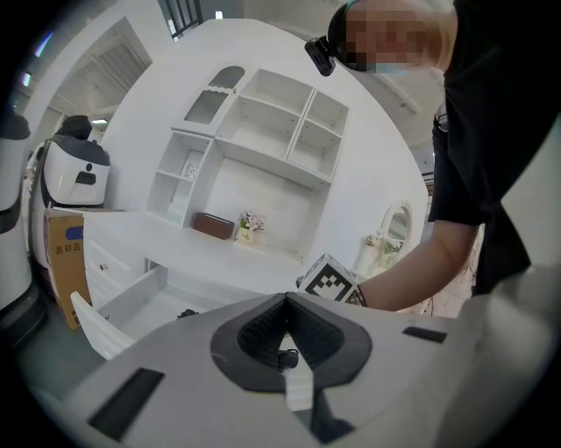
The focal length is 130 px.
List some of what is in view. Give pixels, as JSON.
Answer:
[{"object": "drawer", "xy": [131, 301]}]

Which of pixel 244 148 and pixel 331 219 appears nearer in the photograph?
pixel 244 148

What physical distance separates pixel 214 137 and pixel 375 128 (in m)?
1.52

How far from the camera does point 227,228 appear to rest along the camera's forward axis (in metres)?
0.70

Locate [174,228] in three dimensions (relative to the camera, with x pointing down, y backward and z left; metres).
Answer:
(0.024, -0.551, 0.532)

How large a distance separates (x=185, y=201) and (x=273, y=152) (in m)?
0.72

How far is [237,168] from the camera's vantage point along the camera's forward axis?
0.85 metres

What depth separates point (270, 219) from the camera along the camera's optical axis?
917 mm

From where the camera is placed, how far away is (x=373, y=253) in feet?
3.34

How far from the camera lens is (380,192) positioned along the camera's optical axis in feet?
3.55

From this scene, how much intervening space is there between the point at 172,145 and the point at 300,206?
929 millimetres

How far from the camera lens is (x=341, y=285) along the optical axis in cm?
16.4

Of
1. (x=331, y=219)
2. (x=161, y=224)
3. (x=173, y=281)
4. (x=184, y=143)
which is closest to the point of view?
(x=173, y=281)

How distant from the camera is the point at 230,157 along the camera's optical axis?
2.688 ft

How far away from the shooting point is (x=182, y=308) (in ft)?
0.95

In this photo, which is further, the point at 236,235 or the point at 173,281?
the point at 236,235

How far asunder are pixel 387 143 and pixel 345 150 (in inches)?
25.76

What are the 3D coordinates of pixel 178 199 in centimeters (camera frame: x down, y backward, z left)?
(-17.3, -79.7, 74.2)
